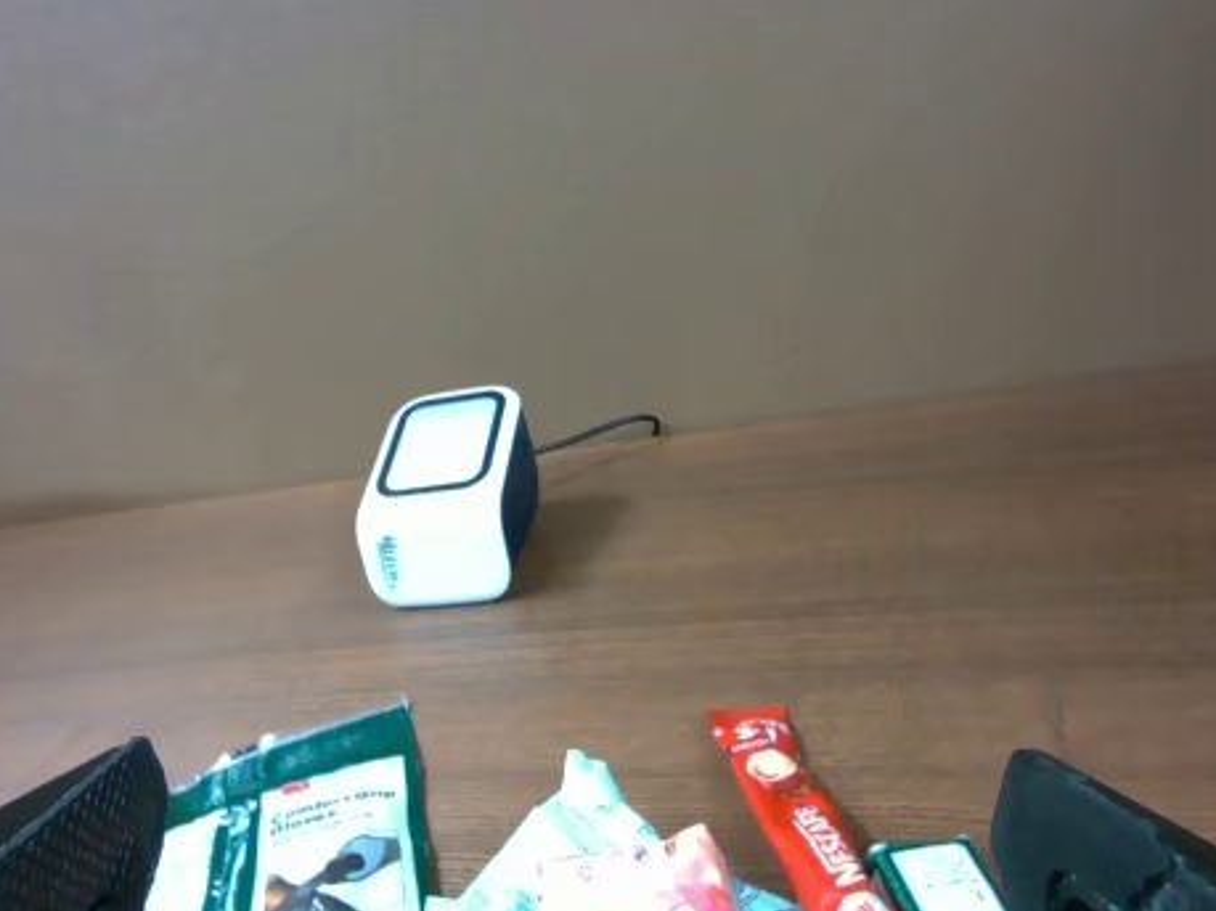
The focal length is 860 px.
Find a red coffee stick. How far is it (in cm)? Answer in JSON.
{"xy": [843, 899], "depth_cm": 24.1}
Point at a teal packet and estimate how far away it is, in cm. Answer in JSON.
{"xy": [290, 872], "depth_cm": 31.8}
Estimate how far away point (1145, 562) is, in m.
0.385
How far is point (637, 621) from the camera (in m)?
0.437
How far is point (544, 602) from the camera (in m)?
0.473
